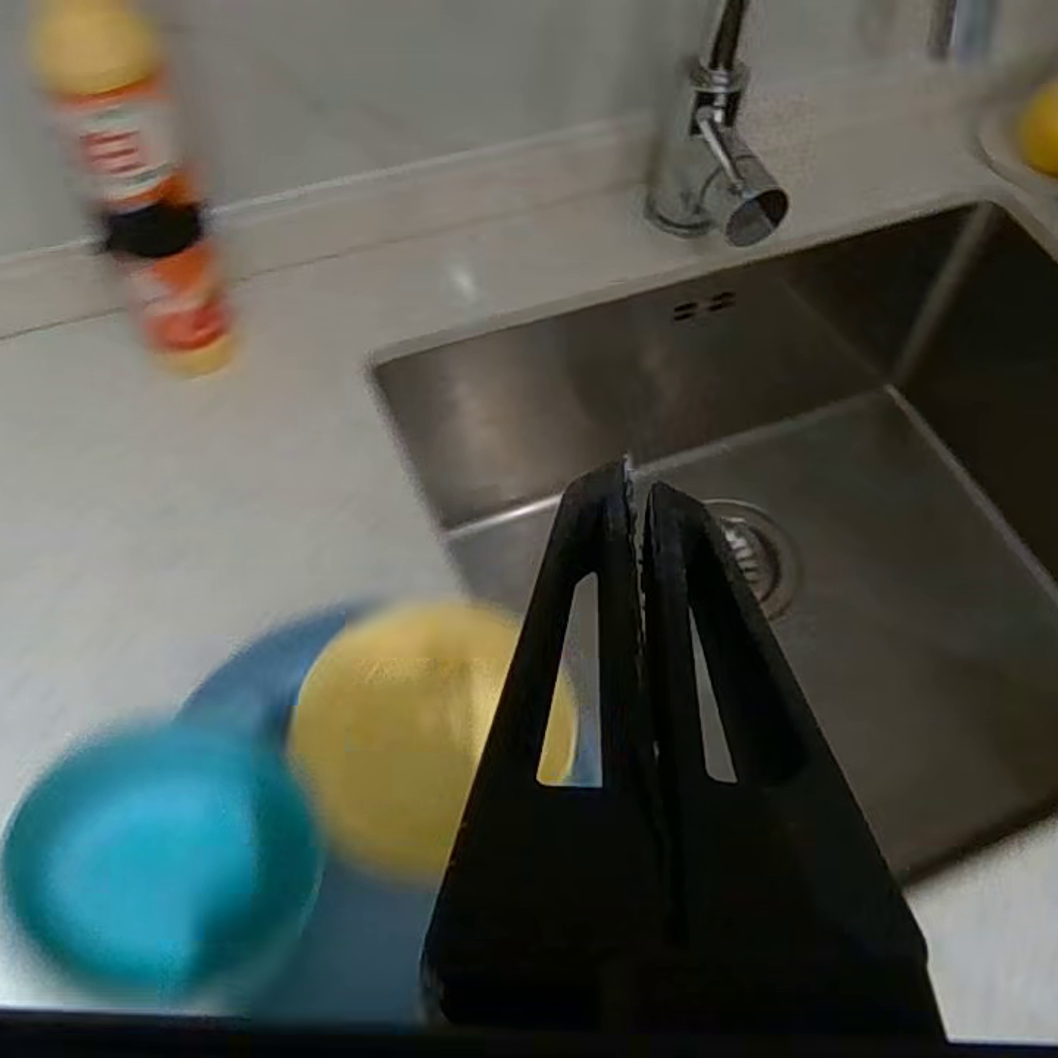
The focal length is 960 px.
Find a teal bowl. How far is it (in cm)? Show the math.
Location: (163, 850)
Edges: (9, 826), (317, 890)
Apparent span = √((317 − 9)² + (890 − 826)²) = 315 px
Physical span ≈ 12.1 cm
Distance from the camera = focal length × physical span / apparent span = 960 × 12.1 / 315 = 36.9 cm
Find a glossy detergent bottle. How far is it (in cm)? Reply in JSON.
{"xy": [93, 68], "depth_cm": 42.5}
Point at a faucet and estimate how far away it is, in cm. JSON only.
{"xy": [713, 181], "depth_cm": 64.4}
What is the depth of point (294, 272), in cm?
65.0
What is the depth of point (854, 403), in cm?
88.6
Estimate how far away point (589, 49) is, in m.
0.630
